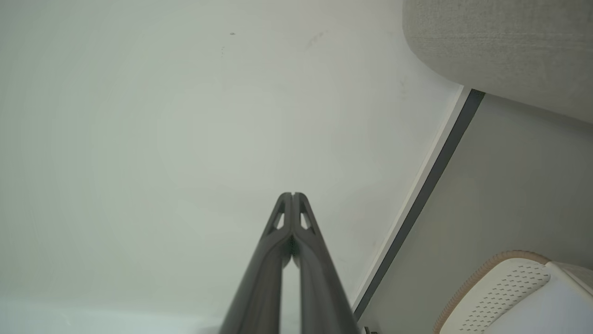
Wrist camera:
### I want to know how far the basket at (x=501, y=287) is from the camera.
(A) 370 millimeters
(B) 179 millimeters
(A)

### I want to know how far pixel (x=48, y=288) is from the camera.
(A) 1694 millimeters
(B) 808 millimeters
(B)

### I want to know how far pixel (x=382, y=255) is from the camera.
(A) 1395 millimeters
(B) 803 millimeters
(B)

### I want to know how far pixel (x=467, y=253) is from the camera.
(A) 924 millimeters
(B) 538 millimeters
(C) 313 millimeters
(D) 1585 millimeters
(B)

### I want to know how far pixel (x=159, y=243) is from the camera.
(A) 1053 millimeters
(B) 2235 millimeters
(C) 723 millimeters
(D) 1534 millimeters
(C)

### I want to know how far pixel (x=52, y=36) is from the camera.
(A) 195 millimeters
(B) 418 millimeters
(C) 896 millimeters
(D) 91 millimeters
(B)

